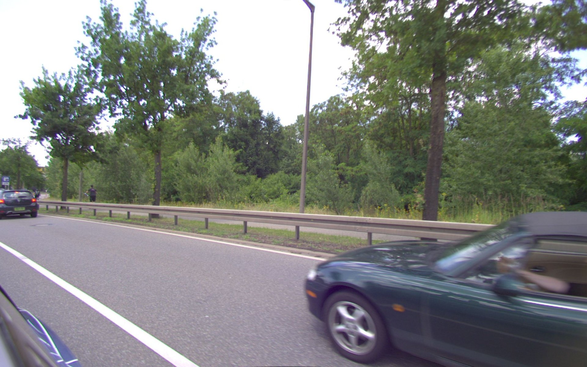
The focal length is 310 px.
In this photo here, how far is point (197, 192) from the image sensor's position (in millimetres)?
24922

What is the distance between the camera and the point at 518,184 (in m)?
12.1

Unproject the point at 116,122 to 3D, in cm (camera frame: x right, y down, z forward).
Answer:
(-835, -283, 1471)

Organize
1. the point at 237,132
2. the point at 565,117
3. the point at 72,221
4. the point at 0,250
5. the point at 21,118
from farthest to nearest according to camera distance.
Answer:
the point at 237,132 > the point at 21,118 > the point at 72,221 > the point at 565,117 > the point at 0,250

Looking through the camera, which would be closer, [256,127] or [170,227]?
[170,227]

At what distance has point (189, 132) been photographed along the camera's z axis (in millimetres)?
30843

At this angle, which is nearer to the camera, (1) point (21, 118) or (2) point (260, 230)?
(2) point (260, 230)

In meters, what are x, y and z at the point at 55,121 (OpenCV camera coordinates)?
(-14.74, -3.73, 19.29)

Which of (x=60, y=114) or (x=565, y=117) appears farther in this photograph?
(x=60, y=114)

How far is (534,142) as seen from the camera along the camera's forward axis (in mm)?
13971

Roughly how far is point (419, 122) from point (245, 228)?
60.5ft

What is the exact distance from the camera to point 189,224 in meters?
12.2

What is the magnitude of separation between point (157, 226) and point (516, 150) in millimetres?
13077

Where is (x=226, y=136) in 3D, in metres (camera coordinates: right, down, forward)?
(-6.18, -4.39, 30.28)

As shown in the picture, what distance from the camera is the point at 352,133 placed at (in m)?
19.7

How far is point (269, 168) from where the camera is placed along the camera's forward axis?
3270 cm

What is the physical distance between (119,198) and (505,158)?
1222 inches

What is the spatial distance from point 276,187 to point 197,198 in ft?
22.0

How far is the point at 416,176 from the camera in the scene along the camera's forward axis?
738 inches

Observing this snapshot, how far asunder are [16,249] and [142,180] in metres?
19.5

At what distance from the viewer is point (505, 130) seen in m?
10.6

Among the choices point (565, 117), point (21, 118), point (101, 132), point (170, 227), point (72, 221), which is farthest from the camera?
point (101, 132)

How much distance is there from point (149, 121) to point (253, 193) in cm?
1146
